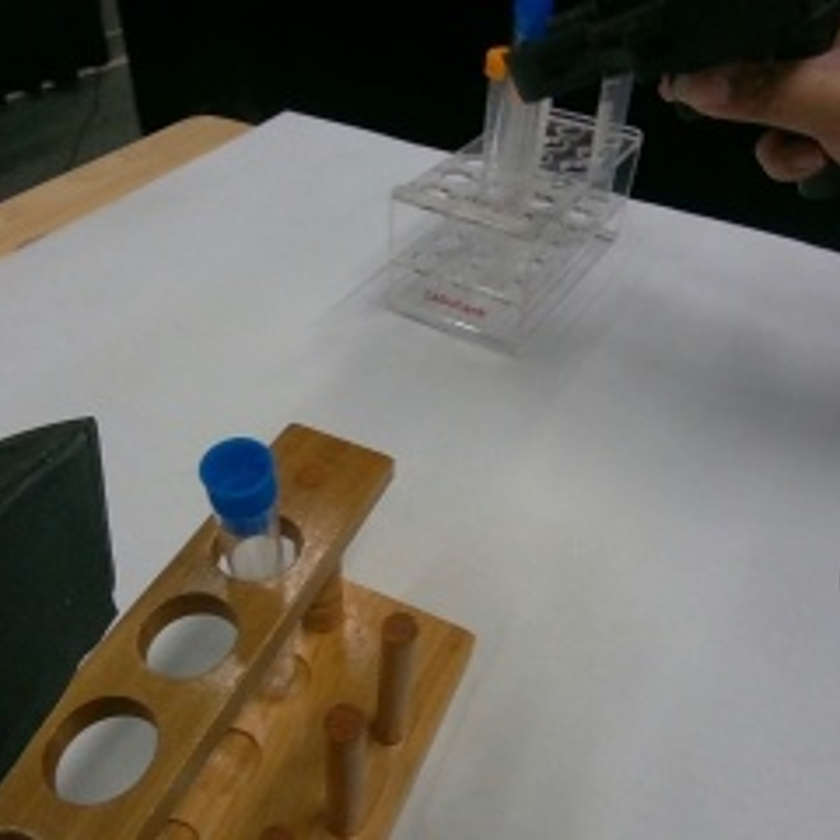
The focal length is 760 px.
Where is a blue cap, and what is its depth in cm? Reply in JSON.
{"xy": [239, 474], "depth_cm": 16.8}
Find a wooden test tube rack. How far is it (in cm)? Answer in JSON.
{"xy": [288, 764], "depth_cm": 22.4}
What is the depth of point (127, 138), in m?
2.070
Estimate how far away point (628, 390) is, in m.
0.385
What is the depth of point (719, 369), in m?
0.401
